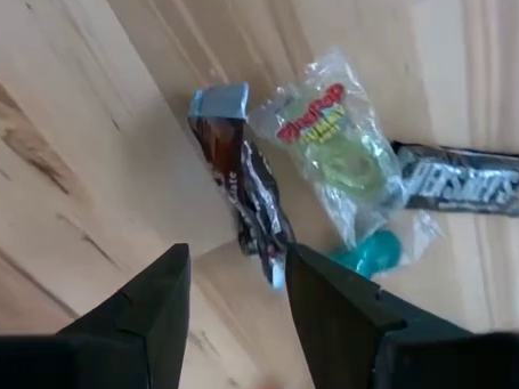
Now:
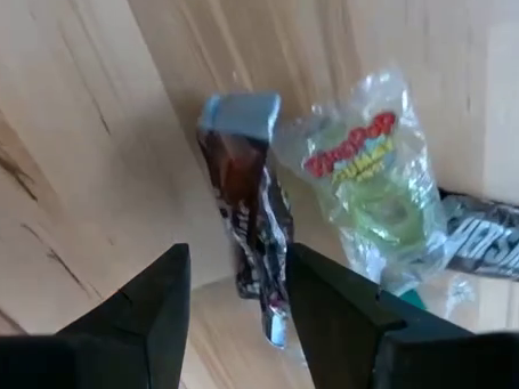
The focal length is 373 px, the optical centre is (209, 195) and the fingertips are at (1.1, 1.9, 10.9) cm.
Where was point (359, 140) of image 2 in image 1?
[318, 110]
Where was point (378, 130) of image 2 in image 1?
[331, 100]
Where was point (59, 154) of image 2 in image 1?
[82, 153]
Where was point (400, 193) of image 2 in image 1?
[357, 148]
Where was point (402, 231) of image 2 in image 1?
[364, 179]
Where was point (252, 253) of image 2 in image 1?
[247, 213]
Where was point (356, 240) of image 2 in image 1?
[328, 191]
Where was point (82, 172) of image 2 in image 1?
[102, 165]
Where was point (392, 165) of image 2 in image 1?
[346, 126]
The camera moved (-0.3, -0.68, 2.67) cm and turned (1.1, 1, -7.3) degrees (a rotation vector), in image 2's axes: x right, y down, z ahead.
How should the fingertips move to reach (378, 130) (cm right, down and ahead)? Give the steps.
Match in image 1: (331, 100)
Lens distortion: small
With the camera's turn undone = (331, 100) rotated by (-1.1, -1, 7.3) degrees = (334, 124)
Parallax in x = 334 − 378 = -44 px
Pixels from centre = 334 − 209 = 125 px
Depth = (focal length × move right − pixels from centre × move ahead) ÷ parallax = (373 × (-0.3) − 125 × 2.67) ÷ (-44) = (-111.9 − 333.75) ÷ (-44) = -445.65 ÷ (-44) = 10.1 cm
Right of the camera = (x − centre x) × depth ÷ focal length = (378 − 209) × 10.1 ÷ 373 = 4.6 cm
Down from the camera = (y − centre y) × depth ÷ focal length = (130 − 195) × 10.1 ÷ 373 = -1.8 cm
From the fingertips = (right, down, depth) − fingertips = (4.6, -1.8, 10.1) − (1.1, 1.9, 10.9) = (3.5, -3.7, -0.8) cm
Between the fingers? no
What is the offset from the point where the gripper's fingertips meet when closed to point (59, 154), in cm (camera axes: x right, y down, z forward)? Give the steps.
Match in image 1: (82, 153)
Lens distortion: small
With the camera's turn undone = (82, 153) rotated by (-1.1, -1, 7.3) degrees = (81, 144)
Parallax in x = 81 − 59 = 22 px
Pixels from centre = 81 − 209 = -128 px
Depth = (focal length × move right − pixels from centre × move ahead) ÷ parallax = (373 × (-0.3) − (-128) × 2.67) ÷ 22 = (-111.9 − (-341.76)) ÷ 22 = 229.86 ÷ 22 = 10.4 cm
Right of the camera = (x − centre x) × depth ÷ focal length = (59 − 209) × 10.4 ÷ 373 = -4.2 cm
Down from the camera = (y − centre y) × depth ÷ focal length = (154 − 195) × 10.4 ÷ 373 = -1.1 cm
From the fingertips = (right, down, depth) − fingertips = (-4.2, -1.1, 10.4) − (1.1, 1.9, 10.9) = (-5.3, -3.0, -0.5) cm
Between the fingers? no
